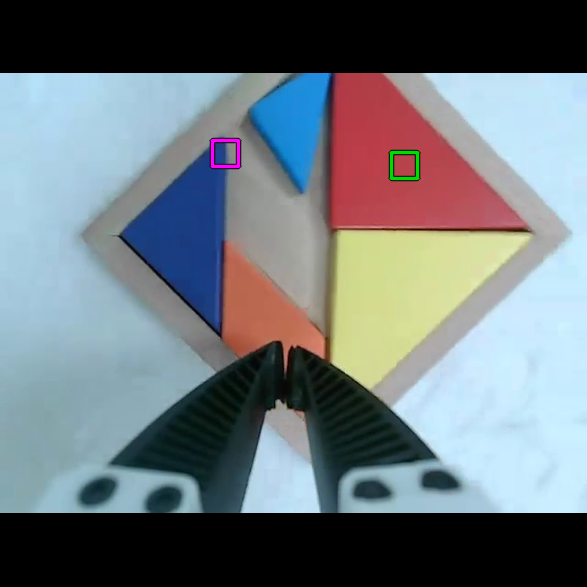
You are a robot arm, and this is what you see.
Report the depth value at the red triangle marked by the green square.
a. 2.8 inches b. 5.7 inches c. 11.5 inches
b

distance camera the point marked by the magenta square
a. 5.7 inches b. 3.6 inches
a

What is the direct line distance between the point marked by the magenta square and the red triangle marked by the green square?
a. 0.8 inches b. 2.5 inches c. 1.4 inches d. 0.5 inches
b

